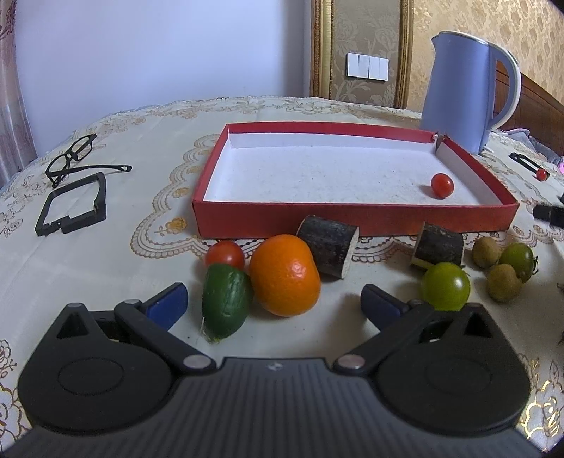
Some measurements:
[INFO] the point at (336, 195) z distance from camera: 0.24 metres.
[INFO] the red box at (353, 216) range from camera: 0.18 metres.
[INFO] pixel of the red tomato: (225, 254)
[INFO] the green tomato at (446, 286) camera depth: 0.12 metres.
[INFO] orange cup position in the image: Not found.
